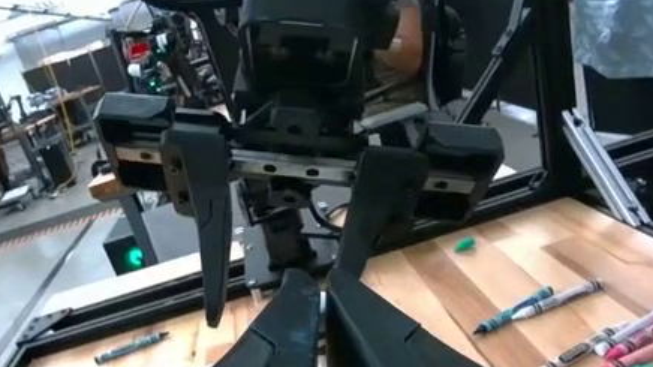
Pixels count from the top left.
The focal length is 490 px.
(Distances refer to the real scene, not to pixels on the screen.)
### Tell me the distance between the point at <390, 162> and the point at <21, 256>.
Around 14.4 feet.

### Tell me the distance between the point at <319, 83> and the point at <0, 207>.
Around 20.0 feet.

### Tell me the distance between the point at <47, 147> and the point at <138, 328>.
Around 17.8 feet.

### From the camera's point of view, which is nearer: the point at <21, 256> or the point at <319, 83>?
The point at <319, 83>.

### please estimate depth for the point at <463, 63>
Around 6.7 feet.

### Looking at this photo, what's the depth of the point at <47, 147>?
Around 16.9 feet.

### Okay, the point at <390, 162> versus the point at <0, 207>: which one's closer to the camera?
The point at <390, 162>.

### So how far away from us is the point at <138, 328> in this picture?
Around 2.0 feet.

